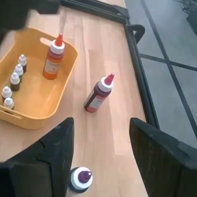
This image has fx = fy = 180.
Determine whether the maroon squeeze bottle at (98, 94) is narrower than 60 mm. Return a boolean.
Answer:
true
